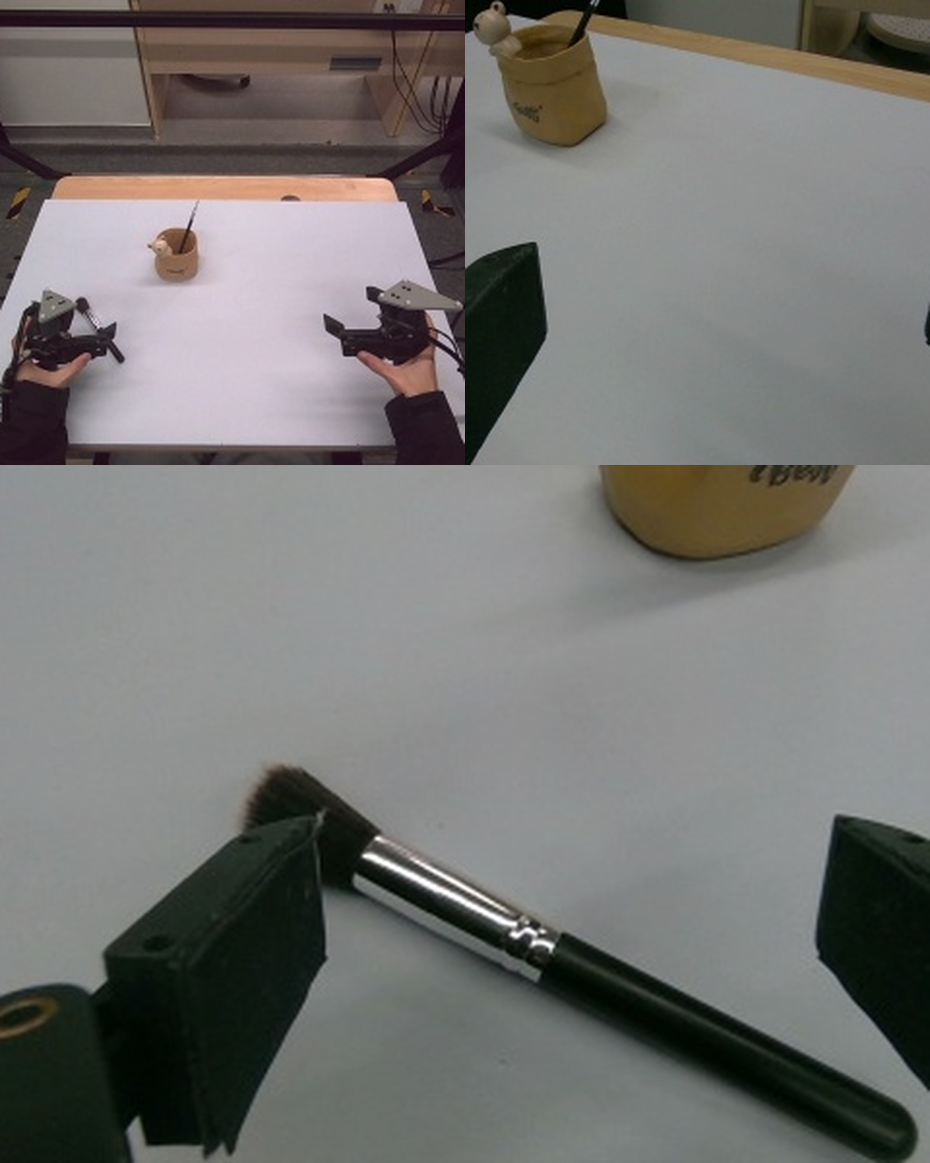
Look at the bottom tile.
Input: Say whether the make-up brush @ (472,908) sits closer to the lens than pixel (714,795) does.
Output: Yes
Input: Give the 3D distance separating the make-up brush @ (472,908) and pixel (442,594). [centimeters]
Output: I'd say 11.4 centimeters.
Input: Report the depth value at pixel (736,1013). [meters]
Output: Maybe 0.130 meters.
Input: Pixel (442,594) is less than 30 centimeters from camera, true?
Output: Yes
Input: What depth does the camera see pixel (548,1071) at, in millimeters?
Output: Depth: 126 millimeters.
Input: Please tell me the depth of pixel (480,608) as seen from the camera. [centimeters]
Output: Somewhere near 20.1 centimeters.
